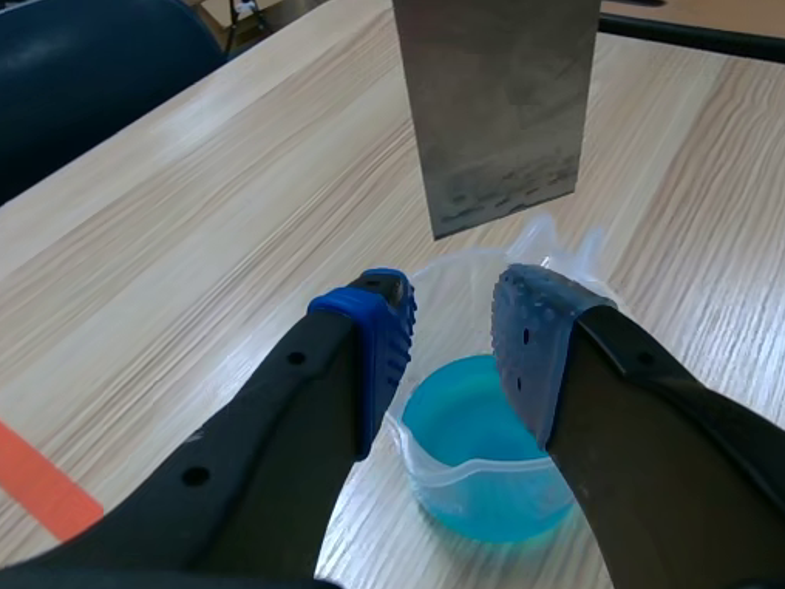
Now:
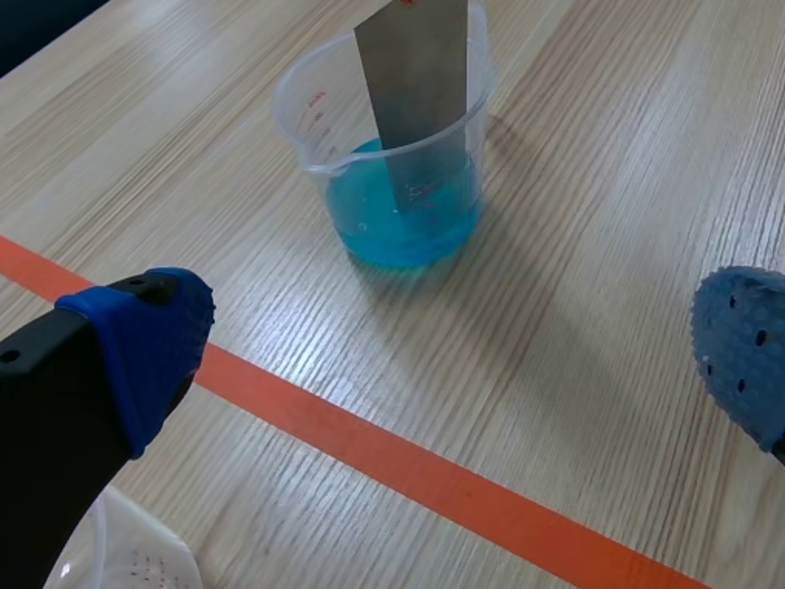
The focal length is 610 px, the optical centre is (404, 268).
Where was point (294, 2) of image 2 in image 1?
[348, 142]
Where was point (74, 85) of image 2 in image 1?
[97, 217]
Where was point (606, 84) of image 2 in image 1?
[712, 293]
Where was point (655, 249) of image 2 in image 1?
out of view
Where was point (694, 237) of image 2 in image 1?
out of view
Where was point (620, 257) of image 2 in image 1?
hidden
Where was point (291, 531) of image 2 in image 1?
out of view
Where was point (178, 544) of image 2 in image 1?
out of view
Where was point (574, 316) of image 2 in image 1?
out of view
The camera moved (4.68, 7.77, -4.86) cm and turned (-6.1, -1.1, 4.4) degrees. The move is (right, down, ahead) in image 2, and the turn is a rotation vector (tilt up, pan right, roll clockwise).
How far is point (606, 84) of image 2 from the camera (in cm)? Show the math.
In image 1: (712, 293)
Lens distortion: small
Corrected for the turn = (712, 293) rotated by (6.1, 1.1, -4.4) degrees = (726, 203)
Parallax in x = 726 − 606 = 120 px
Pixels from centre = 726 − 404 = 322 px
Depth = (focal length × move right − pixels from centre × move ahead) ÷ parallax = (610 × 4.68 − 322 × (-4.86)) ÷ 120 = (2854.8 − (-1564.92)) ÷ 120 = 4419.72 ÷ 120 = 36.8 cm
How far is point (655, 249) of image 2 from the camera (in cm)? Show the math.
In image 1: out of view, so can't triangulate
Depth ≈ 28.4 cm
